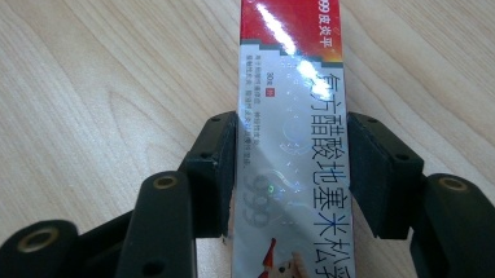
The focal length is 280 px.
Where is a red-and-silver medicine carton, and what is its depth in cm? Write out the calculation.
Location: (292, 230)
Endpoints: (239, 132), (346, 132)
Span in the image = 346 - 239 = 107 px
Actual span ≈ 3.5 cm
Depth = focal length * actual span / span in the image = 280 * 3.5 / 107 = 9.2 cm
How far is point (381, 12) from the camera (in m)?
0.141
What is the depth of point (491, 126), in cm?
12.8
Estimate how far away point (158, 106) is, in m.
0.126
